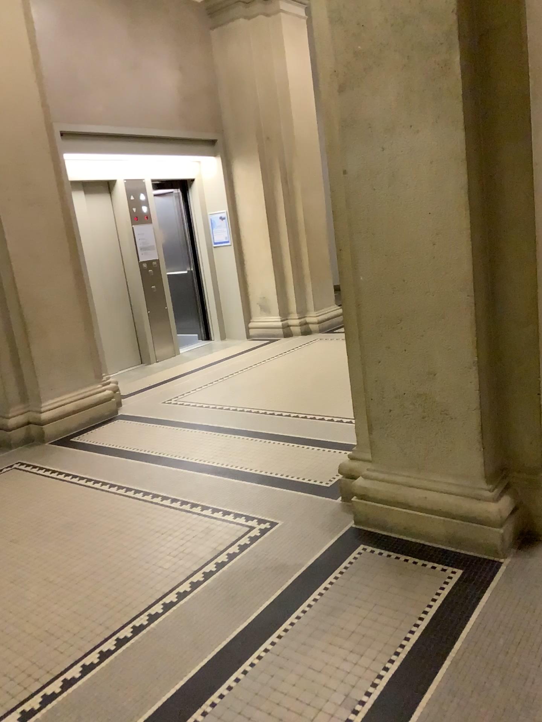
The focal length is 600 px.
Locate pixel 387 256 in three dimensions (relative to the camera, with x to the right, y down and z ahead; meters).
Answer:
(0.50, -0.41, 2.54)

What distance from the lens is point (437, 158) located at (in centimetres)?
230

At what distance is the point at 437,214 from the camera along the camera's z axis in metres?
2.36

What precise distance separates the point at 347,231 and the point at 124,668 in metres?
1.93

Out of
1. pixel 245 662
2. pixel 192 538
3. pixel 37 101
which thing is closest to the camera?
pixel 245 662

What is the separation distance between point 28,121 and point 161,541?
3489mm

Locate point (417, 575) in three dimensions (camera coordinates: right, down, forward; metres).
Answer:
(0.59, 0.89, 2.40)

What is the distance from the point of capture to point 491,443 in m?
2.62

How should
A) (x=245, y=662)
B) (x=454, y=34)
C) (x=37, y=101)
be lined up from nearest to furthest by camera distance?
1. (x=245, y=662)
2. (x=454, y=34)
3. (x=37, y=101)

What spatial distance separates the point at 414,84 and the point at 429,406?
4.25 ft

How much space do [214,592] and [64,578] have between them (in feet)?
2.44

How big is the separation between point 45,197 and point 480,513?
4.08 m

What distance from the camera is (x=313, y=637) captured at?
2.11 meters

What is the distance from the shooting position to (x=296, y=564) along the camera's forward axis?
259cm

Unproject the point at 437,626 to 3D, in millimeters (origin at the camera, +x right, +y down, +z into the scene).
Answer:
(584, 951, 2084)

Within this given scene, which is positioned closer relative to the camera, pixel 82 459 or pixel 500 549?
pixel 500 549

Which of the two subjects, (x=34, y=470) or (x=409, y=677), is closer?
(x=409, y=677)

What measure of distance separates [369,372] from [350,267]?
49 cm

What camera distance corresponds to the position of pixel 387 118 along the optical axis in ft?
7.83

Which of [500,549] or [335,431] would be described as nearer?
[500,549]

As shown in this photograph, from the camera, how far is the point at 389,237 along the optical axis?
251 centimetres

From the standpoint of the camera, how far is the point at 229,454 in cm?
401

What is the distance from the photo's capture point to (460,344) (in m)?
2.45
